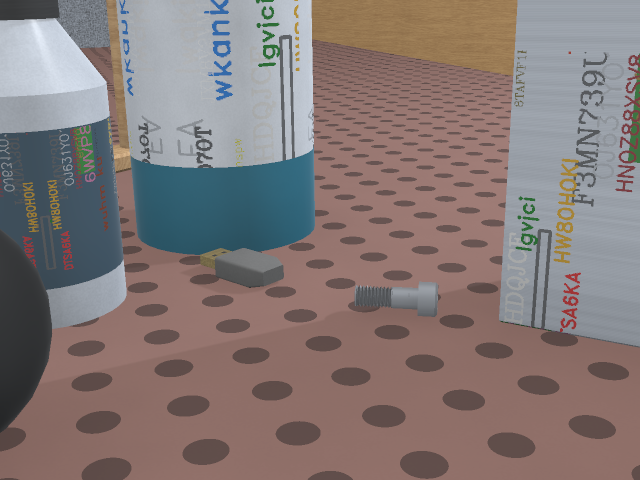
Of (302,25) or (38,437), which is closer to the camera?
(38,437)

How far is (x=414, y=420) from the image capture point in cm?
22.0

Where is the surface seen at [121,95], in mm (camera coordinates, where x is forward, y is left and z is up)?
(521, 130, 95)

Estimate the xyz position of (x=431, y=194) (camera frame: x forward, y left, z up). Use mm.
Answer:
(452, -63, 26)

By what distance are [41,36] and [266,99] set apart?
104mm

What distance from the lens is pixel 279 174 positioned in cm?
35.6

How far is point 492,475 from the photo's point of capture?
19.5 centimetres

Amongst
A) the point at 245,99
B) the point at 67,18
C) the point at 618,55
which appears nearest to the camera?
the point at 618,55

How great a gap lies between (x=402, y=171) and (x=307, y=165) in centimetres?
14.8

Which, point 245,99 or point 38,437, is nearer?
point 38,437

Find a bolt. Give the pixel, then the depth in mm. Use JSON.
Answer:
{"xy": [400, 297], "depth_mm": 285}

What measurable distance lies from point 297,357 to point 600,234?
105 millimetres

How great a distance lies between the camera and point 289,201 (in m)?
0.364

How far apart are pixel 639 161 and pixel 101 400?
0.581 ft

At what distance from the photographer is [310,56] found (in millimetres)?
365

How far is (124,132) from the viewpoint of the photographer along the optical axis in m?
0.529

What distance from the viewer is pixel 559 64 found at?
24.7 centimetres

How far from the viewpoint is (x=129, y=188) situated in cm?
47.6
